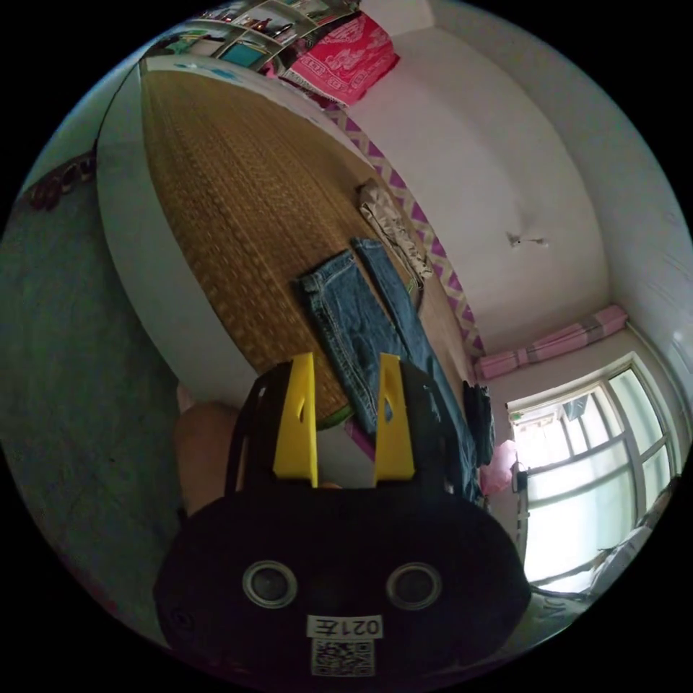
Operator: need distance the folded dark garment at (480, 419) to the spot at pixel (373, 341)
(A) 53.6 centimeters
(B) 104.0 centimeters
Robot: B
Operator: Verify: the jeans at (361, 325) has smaller depth from the camera than the folded dark garment at (480, 419).
(A) No
(B) Yes
Robot: B
Operator: Distance between the folded pale garment at (390, 228) and the woven mat at (239, 188) please
(A) 113.9 centimeters
(B) 54.3 centimeters
(C) 25.9 centimeters
(D) 238.9 centimeters
Robot: B
Operator: How far does the camera sit from the spot at pixel (491, 271)?
(A) 631.2 centimeters
(B) 200.1 centimeters
(C) 355.4 centimeters
(D) 112.7 centimeters
Robot: B
Operator: Figure out whether the folded pale garment at (390, 228) or the spot at pixel (449, 190) is nearer the camera.
(A) the spot at pixel (449, 190)
(B) the folded pale garment at (390, 228)
Robot: B
Operator: Let me know the depth of the woven mat at (239, 188).
(A) 8.3 centimeters
(B) 13.1 centimeters
(C) 32.4 centimeters
(D) 20.6 centimeters
Robot: D
